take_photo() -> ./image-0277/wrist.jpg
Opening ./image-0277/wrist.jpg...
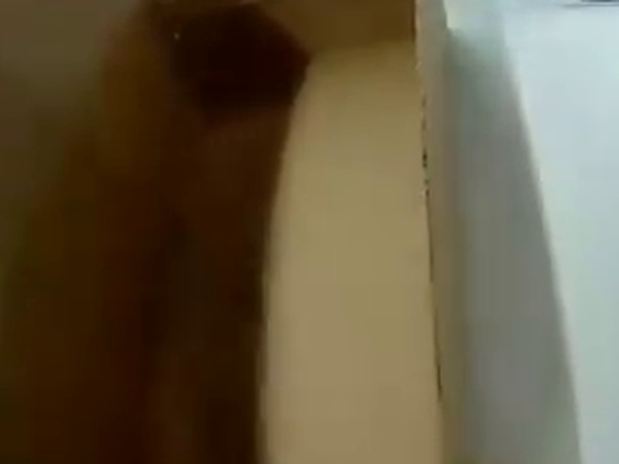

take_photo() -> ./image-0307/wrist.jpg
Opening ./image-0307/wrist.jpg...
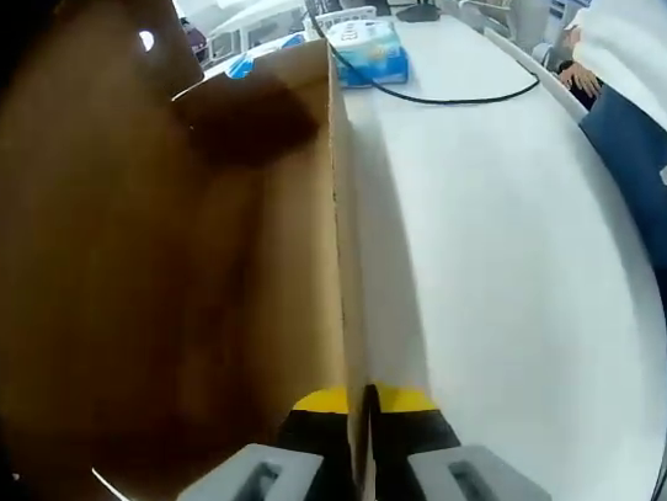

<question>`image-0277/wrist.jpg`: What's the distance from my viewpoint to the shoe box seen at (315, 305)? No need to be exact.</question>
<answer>Close to 7 inches.</answer>
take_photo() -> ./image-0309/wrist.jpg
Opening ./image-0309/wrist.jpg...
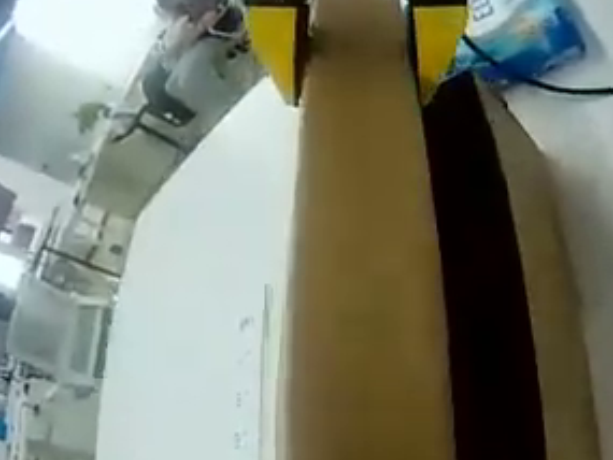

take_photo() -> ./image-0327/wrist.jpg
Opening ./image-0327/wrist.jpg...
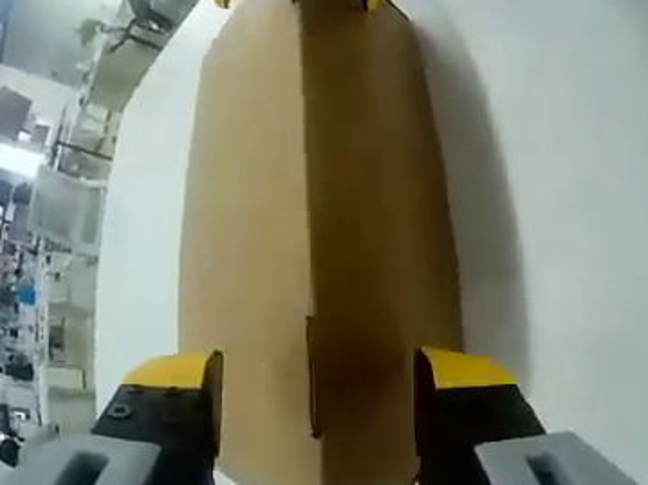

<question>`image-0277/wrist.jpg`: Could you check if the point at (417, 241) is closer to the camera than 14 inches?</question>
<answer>yes</answer>
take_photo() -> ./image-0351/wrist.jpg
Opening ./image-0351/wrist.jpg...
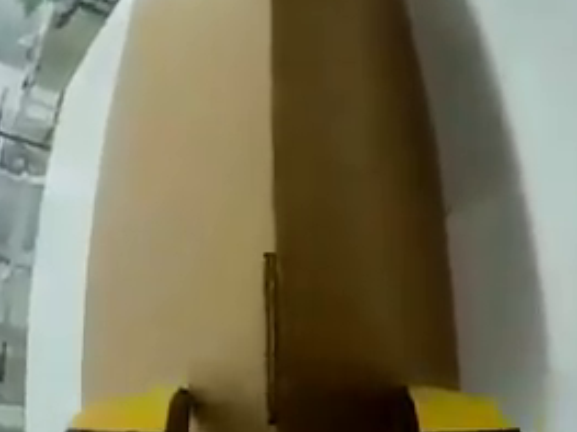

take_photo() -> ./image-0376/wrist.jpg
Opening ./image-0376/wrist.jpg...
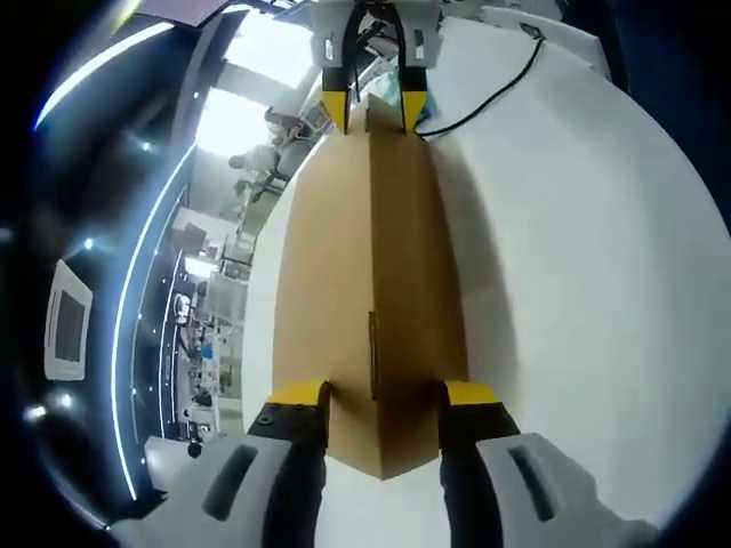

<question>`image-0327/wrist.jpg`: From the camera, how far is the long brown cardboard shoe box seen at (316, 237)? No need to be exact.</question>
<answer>Roughly 5 inches from the viewpoint.</answer>
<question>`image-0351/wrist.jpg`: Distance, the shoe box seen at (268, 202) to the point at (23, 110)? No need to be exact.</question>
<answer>Estimated: 150 inches.</answer>
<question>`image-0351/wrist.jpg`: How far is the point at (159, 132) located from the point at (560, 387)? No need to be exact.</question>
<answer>Best guess: 7 inches.</answer>
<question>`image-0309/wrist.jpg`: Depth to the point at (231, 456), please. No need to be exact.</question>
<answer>About 16 inches from the camera.</answer>
